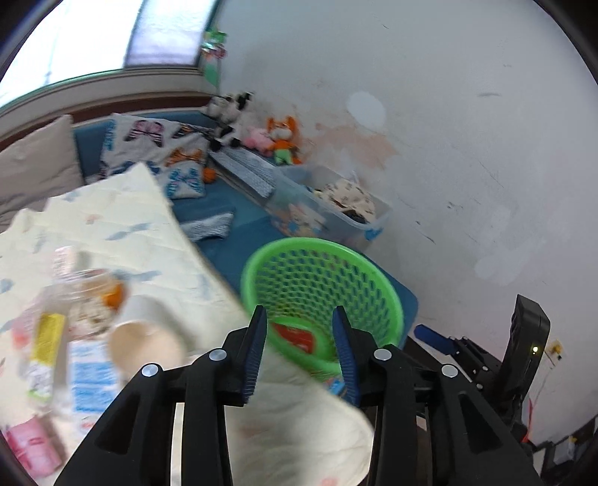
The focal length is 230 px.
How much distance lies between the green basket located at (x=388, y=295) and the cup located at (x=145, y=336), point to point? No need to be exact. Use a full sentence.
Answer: From the green basket located at (x=388, y=295) to the cup located at (x=145, y=336) it is 384 mm.
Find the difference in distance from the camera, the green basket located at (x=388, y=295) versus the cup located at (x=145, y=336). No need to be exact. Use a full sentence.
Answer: Depth-wise, the green basket located at (x=388, y=295) exceeds the cup located at (x=145, y=336) by 249 mm.
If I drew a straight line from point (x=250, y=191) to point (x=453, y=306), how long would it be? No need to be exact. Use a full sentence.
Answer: A straight line from point (x=250, y=191) to point (x=453, y=306) would be 1091 mm long.
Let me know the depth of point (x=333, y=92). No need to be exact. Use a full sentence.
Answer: Seen from the camera, point (x=333, y=92) lies at a depth of 861 mm.
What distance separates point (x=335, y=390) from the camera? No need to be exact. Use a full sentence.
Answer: Point (x=335, y=390) has a depth from the camera of 460 mm.
